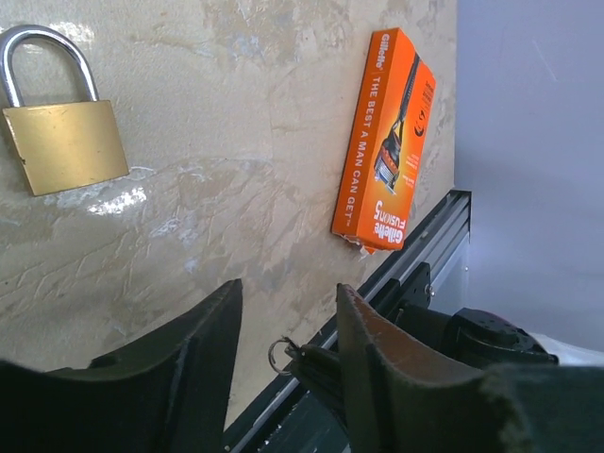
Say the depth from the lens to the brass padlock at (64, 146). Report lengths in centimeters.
It's 13.4 cm away.
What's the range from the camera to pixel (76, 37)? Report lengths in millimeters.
I'd estimate 143 mm.
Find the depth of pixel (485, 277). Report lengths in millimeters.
Its depth is about 652 mm.
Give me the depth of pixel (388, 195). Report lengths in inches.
13.2 in from the camera.
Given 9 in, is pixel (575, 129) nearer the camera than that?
no
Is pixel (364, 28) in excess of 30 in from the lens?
no
